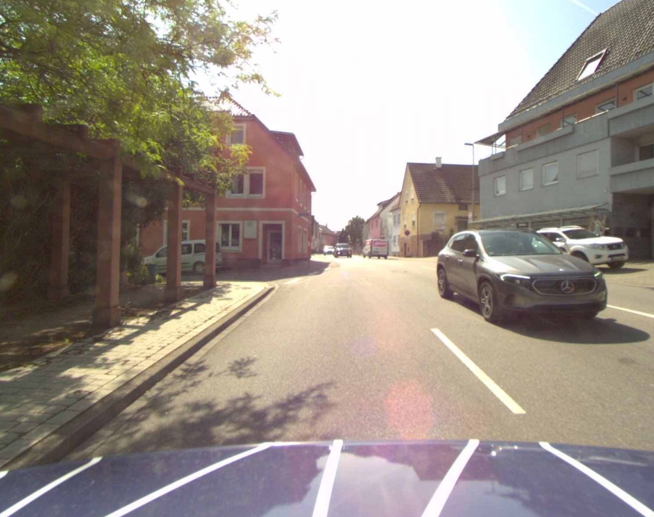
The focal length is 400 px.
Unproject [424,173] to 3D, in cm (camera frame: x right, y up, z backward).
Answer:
(1050, 915, -4241)

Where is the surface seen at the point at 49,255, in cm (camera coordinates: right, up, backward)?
(-619, 8, -919)

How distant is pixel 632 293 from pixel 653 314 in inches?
127

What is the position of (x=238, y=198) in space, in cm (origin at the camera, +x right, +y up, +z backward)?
(-480, 335, -2206)

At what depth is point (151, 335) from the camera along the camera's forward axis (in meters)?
6.58

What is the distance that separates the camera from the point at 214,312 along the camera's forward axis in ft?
28.5

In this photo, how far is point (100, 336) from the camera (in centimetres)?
644

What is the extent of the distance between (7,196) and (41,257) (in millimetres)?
1413

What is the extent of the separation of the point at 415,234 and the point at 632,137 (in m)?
24.4

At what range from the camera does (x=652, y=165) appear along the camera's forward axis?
52.5ft

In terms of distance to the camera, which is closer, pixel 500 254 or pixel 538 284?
pixel 538 284

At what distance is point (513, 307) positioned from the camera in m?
6.57

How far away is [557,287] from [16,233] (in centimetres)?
1018

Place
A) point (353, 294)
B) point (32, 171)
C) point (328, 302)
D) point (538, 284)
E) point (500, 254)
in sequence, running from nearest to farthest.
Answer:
point (538, 284), point (32, 171), point (500, 254), point (328, 302), point (353, 294)

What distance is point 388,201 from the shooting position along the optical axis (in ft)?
202

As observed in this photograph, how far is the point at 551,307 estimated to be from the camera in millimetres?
6430

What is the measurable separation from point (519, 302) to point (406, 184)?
40370mm

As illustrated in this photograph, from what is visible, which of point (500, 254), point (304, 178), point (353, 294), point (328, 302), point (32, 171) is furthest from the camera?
point (304, 178)

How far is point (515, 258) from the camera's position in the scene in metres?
8.39

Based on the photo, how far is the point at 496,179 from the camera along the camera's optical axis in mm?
26361

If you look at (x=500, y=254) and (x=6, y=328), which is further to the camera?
(x=500, y=254)

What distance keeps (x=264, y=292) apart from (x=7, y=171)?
6513mm

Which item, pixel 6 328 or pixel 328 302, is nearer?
pixel 6 328
